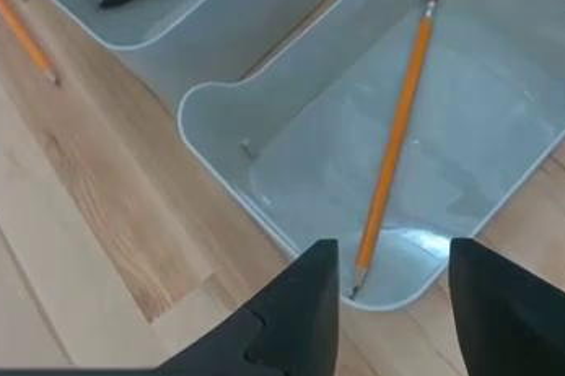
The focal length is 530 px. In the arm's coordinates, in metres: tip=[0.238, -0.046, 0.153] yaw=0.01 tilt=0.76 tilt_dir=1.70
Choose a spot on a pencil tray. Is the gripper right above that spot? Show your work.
Pencil tray: pixel (191, 33)
Going straight down, the gripper lands at: (401, 333)
Offset right in the image ≈ -0.102 m
Offset up in the image ≈ 0.141 m
Image right, in the arm's axes = (cos(yaw), sin(yaw)) = (cos(0.01), sin(0.01)) = (1.000, 0.010)
Image up, in the arm's axes = (-sin(yaw), cos(yaw)) = (-0.010, 1.000)
Move = offset right × image right + offset up × image up = -0.102 × (1.000, 0.010) + 0.141 × (-0.010, 1.000) = (-0.103, 0.140) m
Target = tip + move = (0.238, -0.046) + (-0.103, 0.140) = (0.135, 0.094) m
Length of the move = √((-0.103)² + 0.140²) = 0.174 m
Lined up (within 0.02 m)? 0.174 ≥ 0.02, so no
